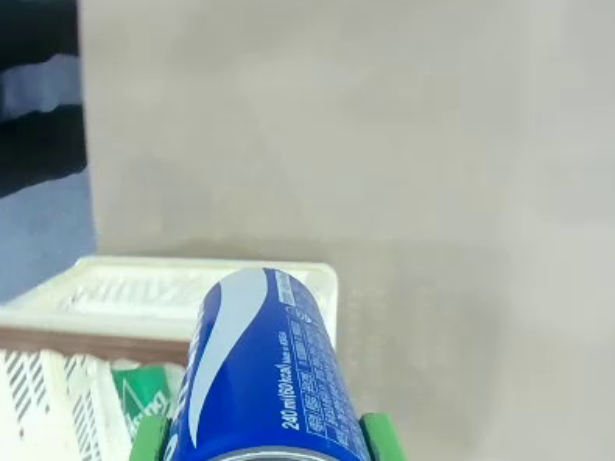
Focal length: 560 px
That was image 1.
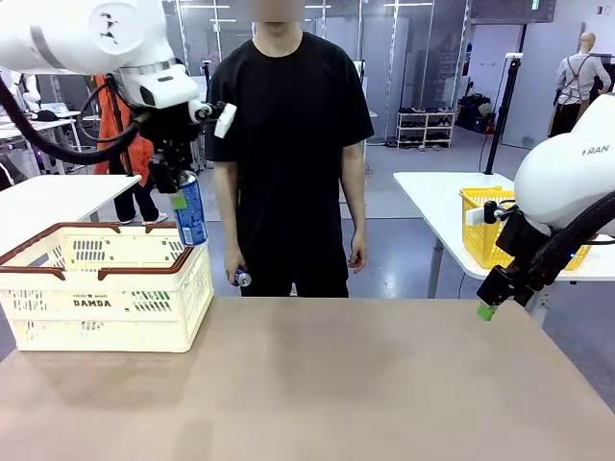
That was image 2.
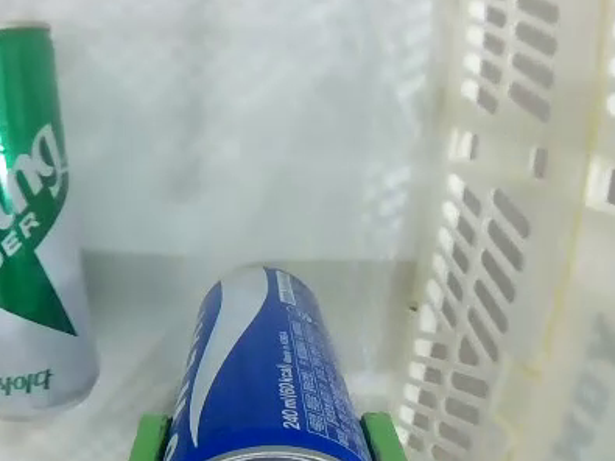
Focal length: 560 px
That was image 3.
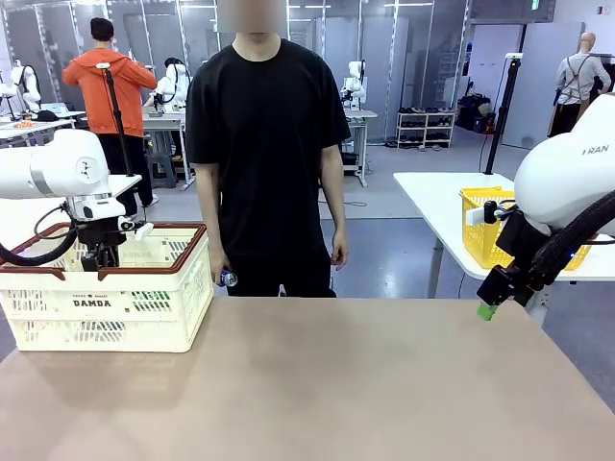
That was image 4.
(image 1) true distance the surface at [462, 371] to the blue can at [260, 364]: 41.2 centimeters
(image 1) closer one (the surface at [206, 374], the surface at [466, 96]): the surface at [206, 374]
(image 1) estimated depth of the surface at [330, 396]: 12.7 centimeters
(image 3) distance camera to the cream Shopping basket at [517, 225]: 18.4 centimeters
